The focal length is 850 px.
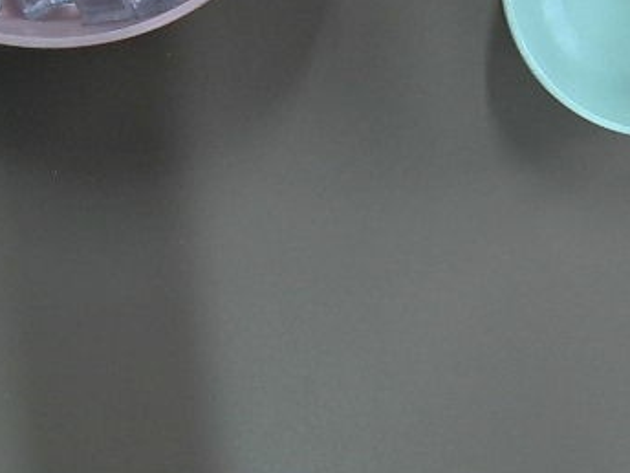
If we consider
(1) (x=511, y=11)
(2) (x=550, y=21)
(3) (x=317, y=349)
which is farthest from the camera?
(3) (x=317, y=349)

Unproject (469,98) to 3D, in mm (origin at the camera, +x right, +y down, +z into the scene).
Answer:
(73, -65, 393)

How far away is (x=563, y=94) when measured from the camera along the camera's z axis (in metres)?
0.34

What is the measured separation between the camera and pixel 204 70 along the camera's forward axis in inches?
15.43

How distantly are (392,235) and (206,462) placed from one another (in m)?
0.14

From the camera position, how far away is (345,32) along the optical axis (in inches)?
15.35

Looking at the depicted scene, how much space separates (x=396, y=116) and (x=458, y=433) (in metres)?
0.15

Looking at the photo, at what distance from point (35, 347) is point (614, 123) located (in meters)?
0.28

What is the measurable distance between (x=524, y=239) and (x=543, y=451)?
0.338 feet

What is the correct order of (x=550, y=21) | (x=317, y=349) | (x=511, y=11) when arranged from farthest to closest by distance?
1. (x=317, y=349)
2. (x=550, y=21)
3. (x=511, y=11)

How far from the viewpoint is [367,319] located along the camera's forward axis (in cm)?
40.5

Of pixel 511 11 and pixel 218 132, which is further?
pixel 218 132

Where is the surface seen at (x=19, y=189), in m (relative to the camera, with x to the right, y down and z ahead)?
(-0.137, -0.022, 0.398)

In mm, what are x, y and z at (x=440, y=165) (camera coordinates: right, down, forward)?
(59, -33, 397)

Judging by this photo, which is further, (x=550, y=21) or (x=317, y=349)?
(x=317, y=349)

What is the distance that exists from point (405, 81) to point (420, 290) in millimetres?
99

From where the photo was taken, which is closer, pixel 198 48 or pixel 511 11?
pixel 511 11

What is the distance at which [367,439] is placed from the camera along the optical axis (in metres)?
0.41

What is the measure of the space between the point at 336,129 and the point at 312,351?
0.11 metres

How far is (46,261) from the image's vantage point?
40.2 cm

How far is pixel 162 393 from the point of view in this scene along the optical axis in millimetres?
408

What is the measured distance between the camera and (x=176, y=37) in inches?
15.37

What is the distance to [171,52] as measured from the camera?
0.39 metres
